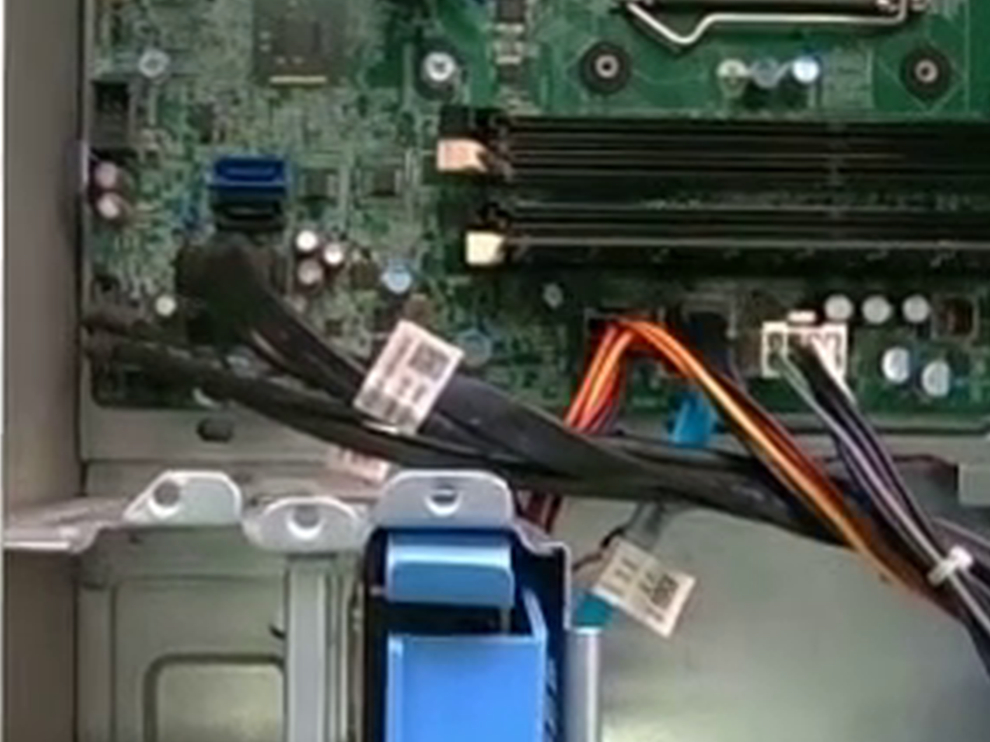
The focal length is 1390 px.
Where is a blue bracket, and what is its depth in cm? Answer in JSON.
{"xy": [477, 624], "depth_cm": 18.5}
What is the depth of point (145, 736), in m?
0.34
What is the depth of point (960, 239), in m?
0.32
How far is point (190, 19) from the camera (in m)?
0.32
